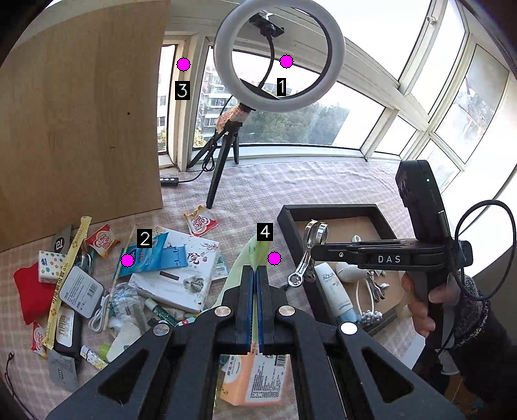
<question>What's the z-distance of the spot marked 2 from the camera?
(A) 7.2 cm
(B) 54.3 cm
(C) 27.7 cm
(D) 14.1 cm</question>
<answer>(C)</answer>
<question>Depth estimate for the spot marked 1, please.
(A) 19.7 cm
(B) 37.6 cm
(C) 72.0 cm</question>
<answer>(B)</answer>
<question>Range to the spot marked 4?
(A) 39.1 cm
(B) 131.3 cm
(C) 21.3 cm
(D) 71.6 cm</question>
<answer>(A)</answer>
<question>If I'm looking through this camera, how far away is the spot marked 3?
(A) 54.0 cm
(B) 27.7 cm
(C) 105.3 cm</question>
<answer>(B)</answer>
